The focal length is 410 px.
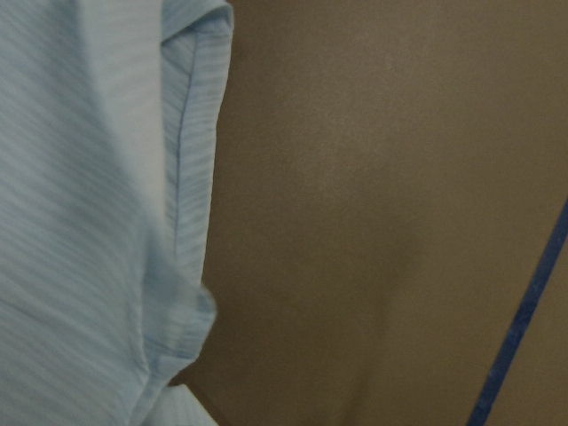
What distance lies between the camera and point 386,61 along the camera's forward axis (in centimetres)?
20.7

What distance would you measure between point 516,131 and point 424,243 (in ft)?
0.280

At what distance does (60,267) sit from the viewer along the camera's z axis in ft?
0.534

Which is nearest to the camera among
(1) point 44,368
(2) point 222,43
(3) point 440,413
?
(1) point 44,368

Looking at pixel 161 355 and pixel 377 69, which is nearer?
pixel 161 355

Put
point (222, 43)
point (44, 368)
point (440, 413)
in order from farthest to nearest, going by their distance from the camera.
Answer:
point (440, 413) > point (222, 43) > point (44, 368)

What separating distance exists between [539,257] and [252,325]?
162mm

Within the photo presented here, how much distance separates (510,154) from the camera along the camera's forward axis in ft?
0.735

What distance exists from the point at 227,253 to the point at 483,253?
13.5cm

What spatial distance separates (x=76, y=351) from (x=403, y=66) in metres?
0.198

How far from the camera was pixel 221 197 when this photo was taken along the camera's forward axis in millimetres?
181

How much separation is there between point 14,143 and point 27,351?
0.269 feet

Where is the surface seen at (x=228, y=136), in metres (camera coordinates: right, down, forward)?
(-0.025, -0.034, 0.183)

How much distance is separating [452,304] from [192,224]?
0.136 metres

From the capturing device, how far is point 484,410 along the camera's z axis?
0.692ft

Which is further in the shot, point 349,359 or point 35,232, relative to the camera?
point 349,359

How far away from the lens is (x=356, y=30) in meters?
0.203

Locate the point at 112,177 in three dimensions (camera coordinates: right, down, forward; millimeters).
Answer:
(-71, -14, 170)

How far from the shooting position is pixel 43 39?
167 mm

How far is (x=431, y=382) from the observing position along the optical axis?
0.204 m

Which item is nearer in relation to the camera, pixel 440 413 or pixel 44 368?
pixel 44 368

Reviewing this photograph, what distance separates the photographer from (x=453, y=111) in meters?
0.216

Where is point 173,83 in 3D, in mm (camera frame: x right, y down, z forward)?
(-49, -56, 180)
